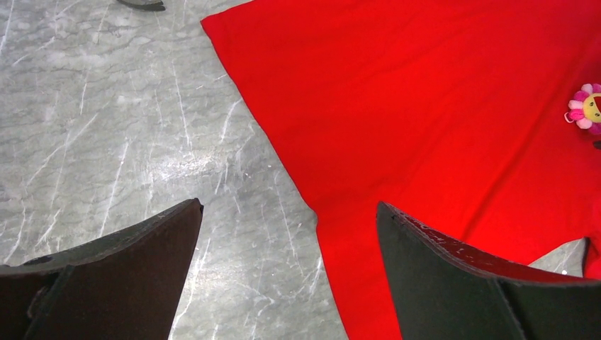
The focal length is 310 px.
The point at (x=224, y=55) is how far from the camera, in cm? Approximately 32.2 cm
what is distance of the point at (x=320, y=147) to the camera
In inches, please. Approximately 13.8 in
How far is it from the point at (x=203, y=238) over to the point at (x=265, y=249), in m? Approximately 0.070 m
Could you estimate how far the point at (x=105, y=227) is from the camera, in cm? Approximately 31.2 cm
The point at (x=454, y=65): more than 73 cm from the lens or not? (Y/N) N
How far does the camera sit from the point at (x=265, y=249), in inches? Approximately 13.6 in
